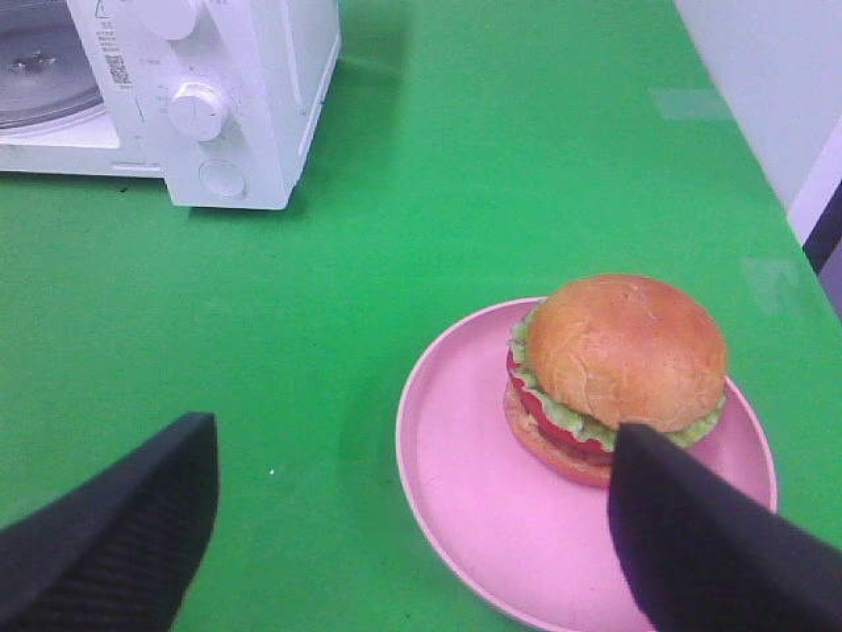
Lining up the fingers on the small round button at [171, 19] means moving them 14.2 centimeters to the left and 8.3 centimeters up.
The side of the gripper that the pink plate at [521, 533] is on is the right.
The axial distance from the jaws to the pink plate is 20.1 centimeters.
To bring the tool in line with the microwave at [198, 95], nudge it left.
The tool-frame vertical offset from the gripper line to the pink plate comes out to 19.0 centimeters down.
